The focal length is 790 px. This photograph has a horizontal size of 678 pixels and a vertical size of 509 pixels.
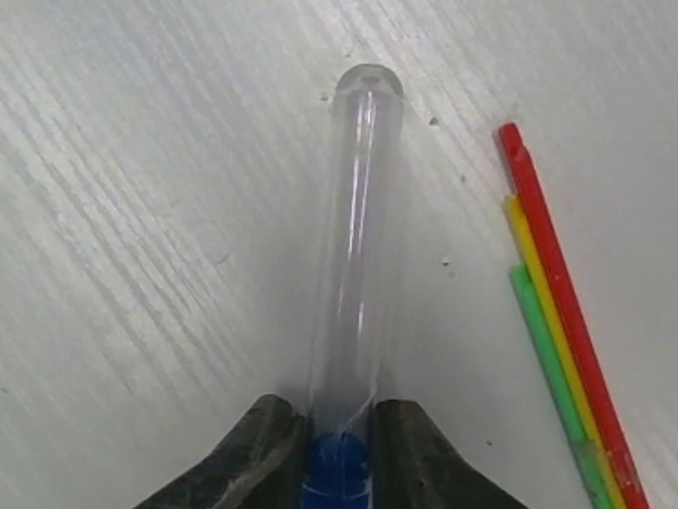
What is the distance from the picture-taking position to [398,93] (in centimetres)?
14.4

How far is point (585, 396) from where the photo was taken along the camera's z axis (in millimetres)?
147

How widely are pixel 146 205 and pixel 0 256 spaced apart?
0.095 ft

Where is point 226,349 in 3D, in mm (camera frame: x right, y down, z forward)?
(-21, 18, 148)

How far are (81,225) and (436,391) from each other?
0.073m

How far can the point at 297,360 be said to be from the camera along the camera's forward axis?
0.148 metres

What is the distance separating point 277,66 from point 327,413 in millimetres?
64

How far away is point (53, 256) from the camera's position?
147mm

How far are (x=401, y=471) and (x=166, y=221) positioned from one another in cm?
6.8

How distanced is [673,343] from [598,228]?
0.027 meters

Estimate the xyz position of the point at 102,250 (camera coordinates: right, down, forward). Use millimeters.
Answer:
(-44, 0, 147)

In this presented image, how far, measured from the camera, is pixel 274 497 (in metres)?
0.099

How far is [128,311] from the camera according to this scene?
0.147m

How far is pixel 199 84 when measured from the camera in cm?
14.4

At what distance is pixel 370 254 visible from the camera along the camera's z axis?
0.479 feet

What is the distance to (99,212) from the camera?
0.479ft

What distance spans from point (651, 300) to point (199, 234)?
8.5 centimetres

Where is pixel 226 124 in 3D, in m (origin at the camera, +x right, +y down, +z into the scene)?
(-0.020, -0.023, 0.145)
